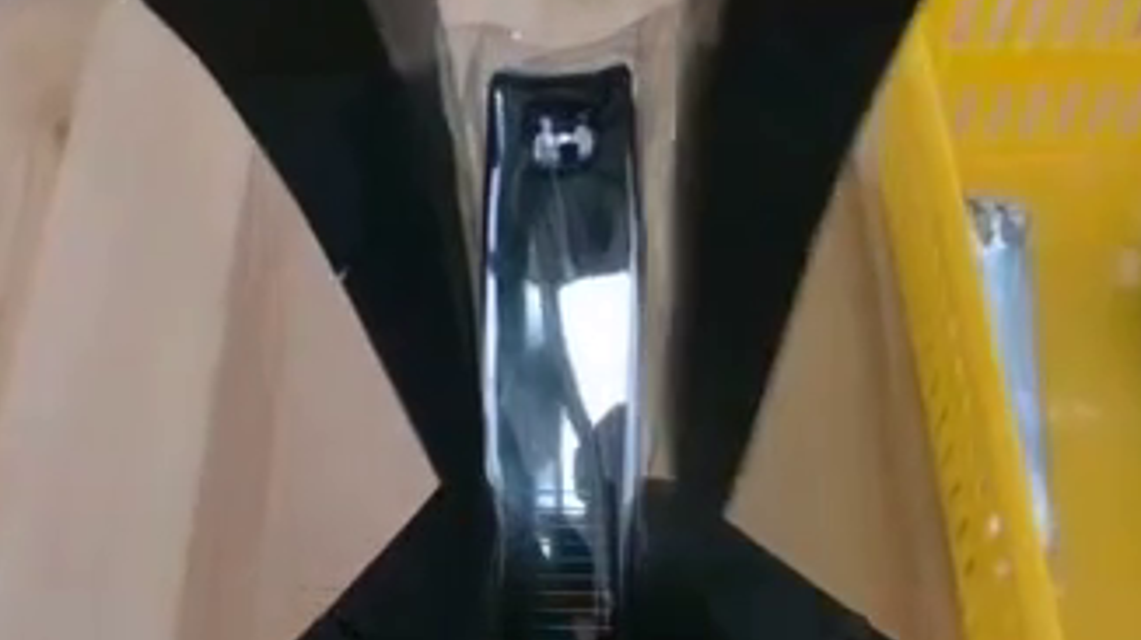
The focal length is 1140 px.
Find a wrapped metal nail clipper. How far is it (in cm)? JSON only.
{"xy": [551, 571], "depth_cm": 9.9}
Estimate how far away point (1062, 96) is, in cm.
23.8
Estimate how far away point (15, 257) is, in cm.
25.7
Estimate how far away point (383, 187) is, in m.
0.101
